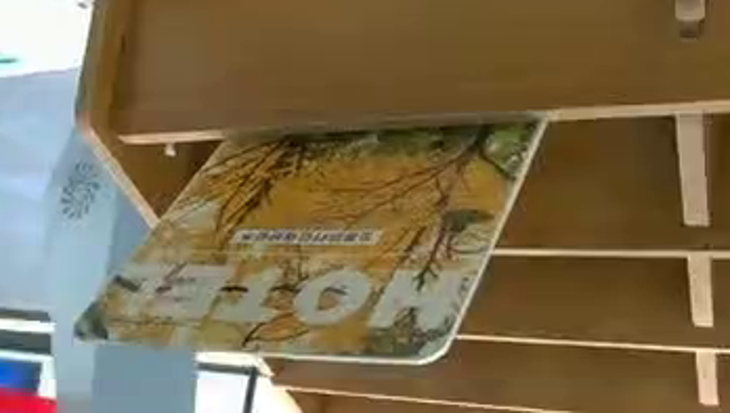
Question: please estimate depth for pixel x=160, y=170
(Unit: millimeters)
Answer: 173 mm

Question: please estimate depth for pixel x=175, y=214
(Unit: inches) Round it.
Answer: 5 in

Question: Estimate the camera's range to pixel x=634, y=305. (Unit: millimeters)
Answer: 162 mm

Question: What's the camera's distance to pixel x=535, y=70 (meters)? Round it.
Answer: 0.13 m

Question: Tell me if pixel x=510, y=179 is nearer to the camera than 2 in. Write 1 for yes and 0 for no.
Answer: 0

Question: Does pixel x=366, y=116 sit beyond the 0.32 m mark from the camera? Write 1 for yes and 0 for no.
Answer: 0

